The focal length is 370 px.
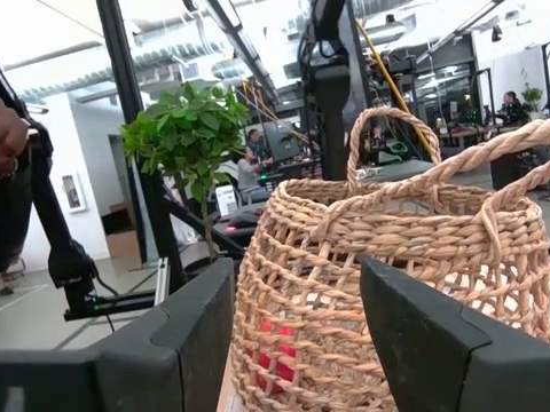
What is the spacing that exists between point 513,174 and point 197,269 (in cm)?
500.3

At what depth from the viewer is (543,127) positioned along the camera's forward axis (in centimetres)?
20.8

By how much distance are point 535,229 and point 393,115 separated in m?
0.261

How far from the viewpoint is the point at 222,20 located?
128.63 inches

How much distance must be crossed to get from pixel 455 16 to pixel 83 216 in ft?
19.891

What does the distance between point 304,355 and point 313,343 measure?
0.045 feet

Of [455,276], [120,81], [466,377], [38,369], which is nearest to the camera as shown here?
[38,369]

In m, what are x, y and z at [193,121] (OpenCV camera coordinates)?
(-0.132, -0.135, 0.591)

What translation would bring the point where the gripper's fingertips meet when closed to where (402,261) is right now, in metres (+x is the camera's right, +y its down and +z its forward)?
(0.088, 0.023, 0.173)

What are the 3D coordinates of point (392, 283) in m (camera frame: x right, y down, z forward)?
(0.027, 0.018, 0.087)

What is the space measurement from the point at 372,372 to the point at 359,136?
33.2 cm

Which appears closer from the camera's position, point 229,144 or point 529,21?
point 229,144

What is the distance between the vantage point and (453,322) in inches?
2.65

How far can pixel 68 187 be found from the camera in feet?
17.659

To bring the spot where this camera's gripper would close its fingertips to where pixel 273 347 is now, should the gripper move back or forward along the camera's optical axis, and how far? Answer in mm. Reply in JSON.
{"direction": "forward", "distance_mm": 203}

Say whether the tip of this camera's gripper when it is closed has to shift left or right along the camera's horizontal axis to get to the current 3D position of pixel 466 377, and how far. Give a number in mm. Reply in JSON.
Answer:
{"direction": "right", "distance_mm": 23}

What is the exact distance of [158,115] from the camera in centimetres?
60.2

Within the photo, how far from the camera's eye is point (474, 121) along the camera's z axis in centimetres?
530.7

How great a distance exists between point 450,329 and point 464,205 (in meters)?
0.443

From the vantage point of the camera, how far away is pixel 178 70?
17.683 ft

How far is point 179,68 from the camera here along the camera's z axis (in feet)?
17.673

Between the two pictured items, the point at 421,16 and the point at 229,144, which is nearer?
the point at 229,144

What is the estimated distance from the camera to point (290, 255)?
324 mm

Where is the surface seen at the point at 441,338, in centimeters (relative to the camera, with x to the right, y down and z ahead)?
(3.0, 2.4, 6.7)

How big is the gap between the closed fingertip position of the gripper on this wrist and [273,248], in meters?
0.240

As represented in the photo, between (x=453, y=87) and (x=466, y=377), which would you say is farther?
(x=453, y=87)

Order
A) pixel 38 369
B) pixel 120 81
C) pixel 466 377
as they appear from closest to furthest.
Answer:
pixel 38 369
pixel 466 377
pixel 120 81
